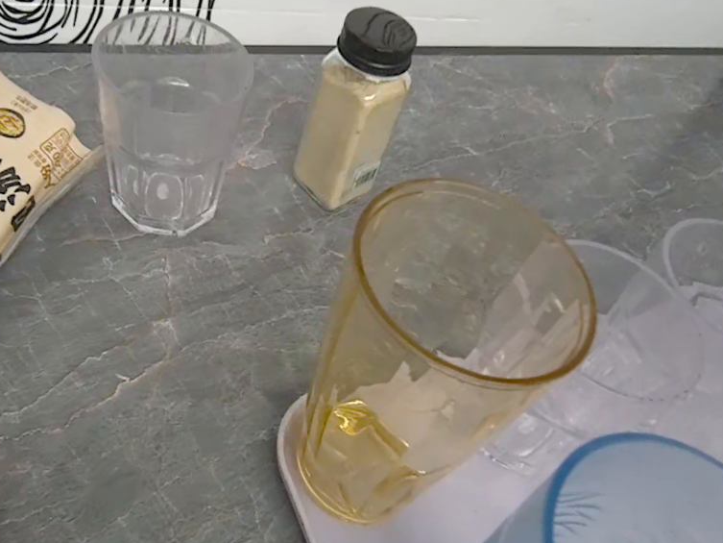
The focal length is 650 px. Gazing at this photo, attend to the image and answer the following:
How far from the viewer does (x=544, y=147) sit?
55.3 cm

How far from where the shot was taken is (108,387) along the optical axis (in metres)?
0.307

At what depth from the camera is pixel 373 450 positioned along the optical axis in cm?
24.3

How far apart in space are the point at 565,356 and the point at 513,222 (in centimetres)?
5.3

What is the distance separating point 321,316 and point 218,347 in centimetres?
6.6

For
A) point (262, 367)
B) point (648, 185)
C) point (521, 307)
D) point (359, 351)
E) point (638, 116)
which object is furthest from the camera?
point (638, 116)

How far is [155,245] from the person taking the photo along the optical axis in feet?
1.226

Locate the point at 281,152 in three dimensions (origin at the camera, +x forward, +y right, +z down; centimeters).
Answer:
(45.9, -5.9, -7.6)

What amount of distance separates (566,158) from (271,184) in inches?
9.76

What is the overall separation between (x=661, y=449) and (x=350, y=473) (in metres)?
0.114

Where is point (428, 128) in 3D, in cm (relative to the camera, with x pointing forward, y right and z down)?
(52.5, 4.7, -9.9)

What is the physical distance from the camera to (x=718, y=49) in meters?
0.789

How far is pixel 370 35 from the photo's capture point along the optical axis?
0.371 meters

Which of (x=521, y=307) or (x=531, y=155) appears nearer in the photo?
(x=521, y=307)

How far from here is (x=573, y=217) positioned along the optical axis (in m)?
0.506

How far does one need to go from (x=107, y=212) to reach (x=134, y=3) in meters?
0.207

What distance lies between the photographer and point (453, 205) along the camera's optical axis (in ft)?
0.813

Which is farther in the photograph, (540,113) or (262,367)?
(540,113)

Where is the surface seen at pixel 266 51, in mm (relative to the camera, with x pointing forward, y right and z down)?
(552, -83, -168)

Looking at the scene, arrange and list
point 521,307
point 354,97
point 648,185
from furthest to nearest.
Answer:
1. point 648,185
2. point 354,97
3. point 521,307

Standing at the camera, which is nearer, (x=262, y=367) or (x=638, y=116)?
(x=262, y=367)

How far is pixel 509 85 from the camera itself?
597 mm

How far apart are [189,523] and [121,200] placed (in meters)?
0.185
